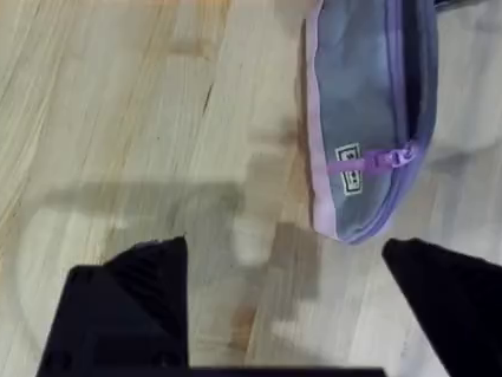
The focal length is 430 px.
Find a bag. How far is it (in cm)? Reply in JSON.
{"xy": [370, 36], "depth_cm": 31.0}
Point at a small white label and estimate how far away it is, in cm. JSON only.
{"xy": [349, 153], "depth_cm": 32.7}
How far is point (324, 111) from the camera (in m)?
0.352
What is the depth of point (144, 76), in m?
0.393
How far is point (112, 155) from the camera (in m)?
0.388
